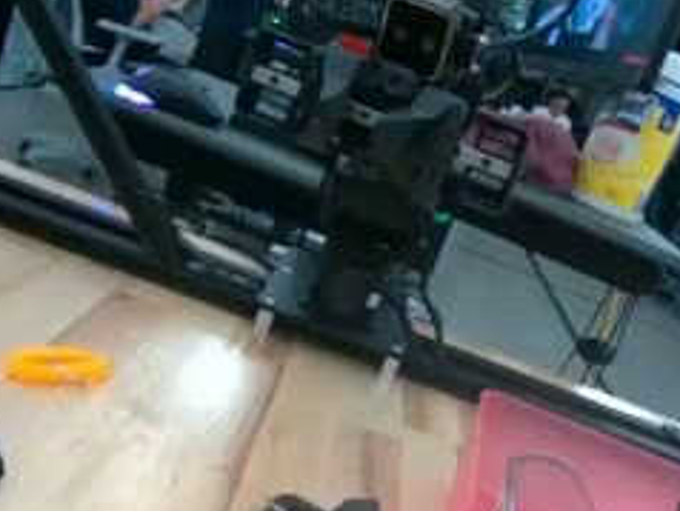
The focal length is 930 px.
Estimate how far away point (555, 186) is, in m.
1.15
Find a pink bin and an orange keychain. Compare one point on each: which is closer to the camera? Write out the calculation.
Pink bin: pixel (601, 501), depth ~ 61.7 cm
Orange keychain: pixel (41, 363), depth ~ 52.4 cm
Depths: 52.4 < 61.7
Closer: orange keychain
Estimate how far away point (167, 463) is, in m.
0.49
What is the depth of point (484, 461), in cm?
59.1
